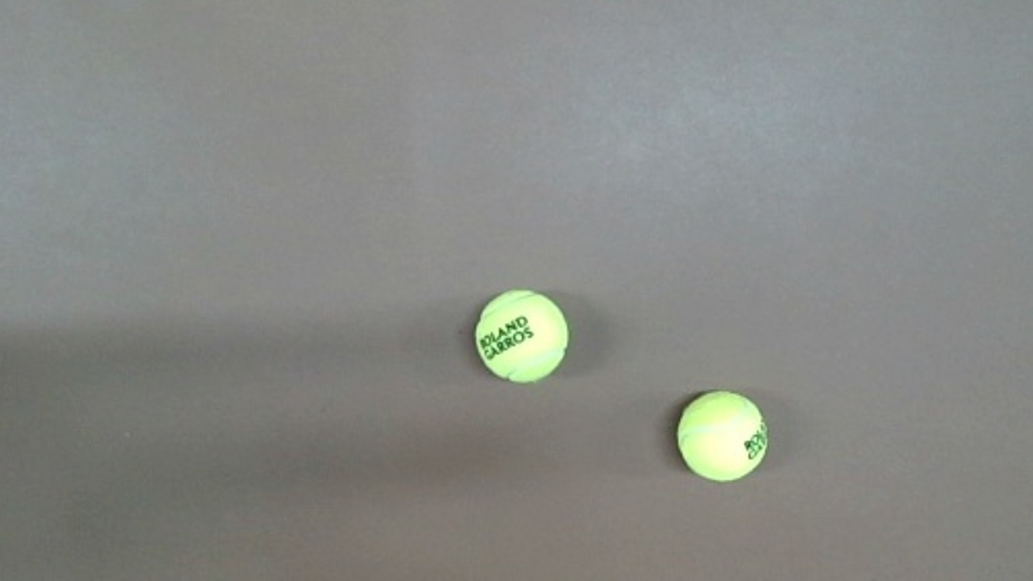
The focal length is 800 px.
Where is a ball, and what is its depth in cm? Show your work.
Position in the image: (522, 324)
Endpoints: (489, 303), (553, 367)
Size in the image = sqrt((553 - 489)^2 + (367 - 303)^2) = 91 px
Physical size ≈ 6.8 cm
Distance = focal length * physical size / size in the image = 800 * 6.8 / 91 = 59.8 cm
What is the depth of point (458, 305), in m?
0.64
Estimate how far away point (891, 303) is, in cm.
63.1
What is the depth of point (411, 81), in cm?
60.4
